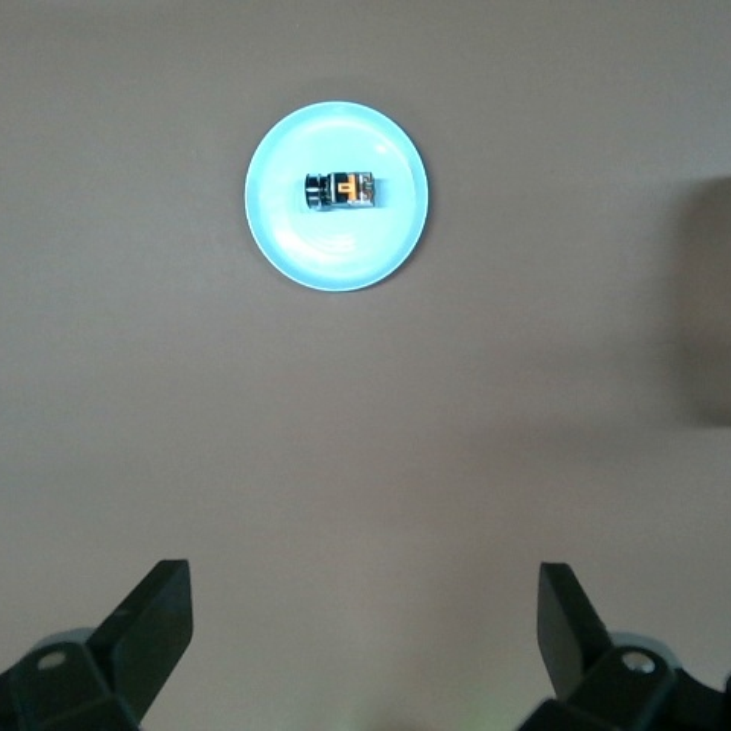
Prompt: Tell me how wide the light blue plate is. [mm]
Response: 184 millimeters

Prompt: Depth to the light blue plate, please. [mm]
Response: 613 millimeters

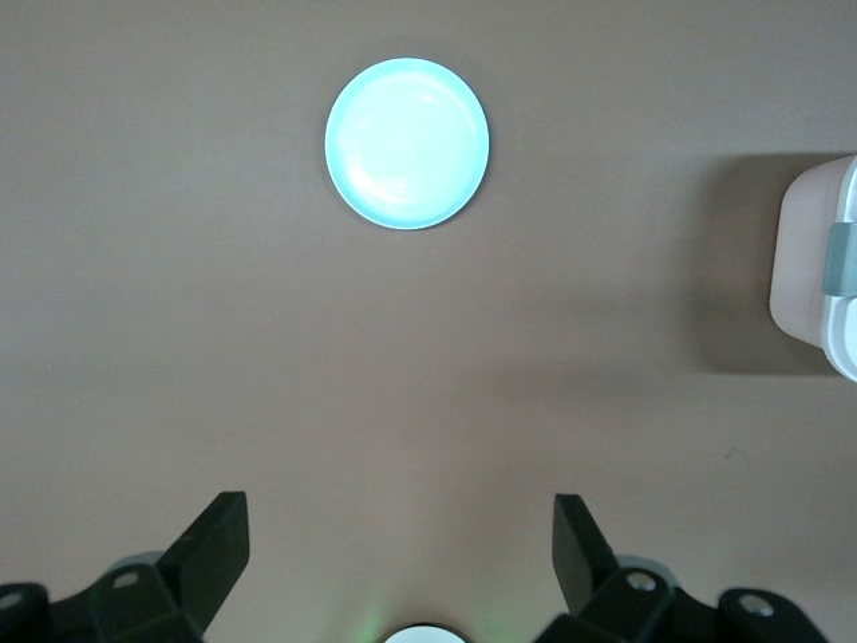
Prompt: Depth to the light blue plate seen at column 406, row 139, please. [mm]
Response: 595 millimeters

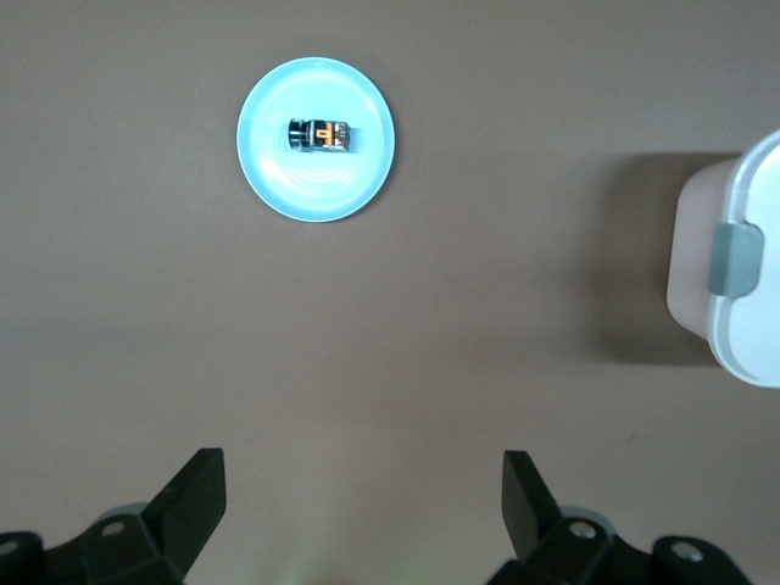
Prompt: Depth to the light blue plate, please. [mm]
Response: 572 millimeters

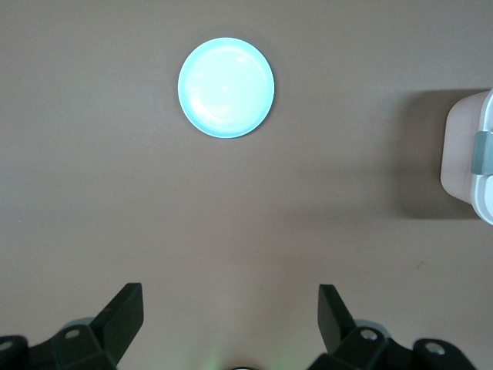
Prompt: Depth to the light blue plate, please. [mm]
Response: 580 millimeters

